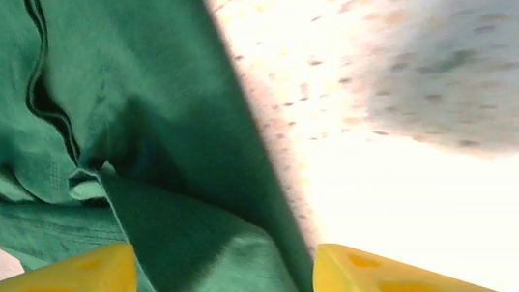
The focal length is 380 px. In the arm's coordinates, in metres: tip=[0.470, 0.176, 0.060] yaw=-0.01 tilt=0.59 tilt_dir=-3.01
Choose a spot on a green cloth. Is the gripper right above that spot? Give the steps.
Green cloth: pixel (70, 69)
Spot straight below the gripper: (298, 166)
Error right in the picture ≈ -0.104 m
Error up in the picture ≈ 0.013 m
Picture right, in the arm's axes = (cos(yaw), sin(yaw)) = (cos(-0.01), sin(-0.01)) = (1.000, -0.010)
Picture up, in the arm's axes = (-sin(yaw), cos(yaw)) = (0.010, 1.000)
Move = error right × picture right + error up × picture up = -0.104 × (1.000, -0.010) + 0.013 × (0.010, 1.000) = (-0.104, 0.014) m
New position = tip + move = (0.470, 0.176) + (-0.104, 0.014) = (0.366, 0.190) m
Distance to move = √((-0.104)² + 0.014²) = 0.105 m
Lined up (within 0.02 m)? 0.105 ≥ 0.02, so no
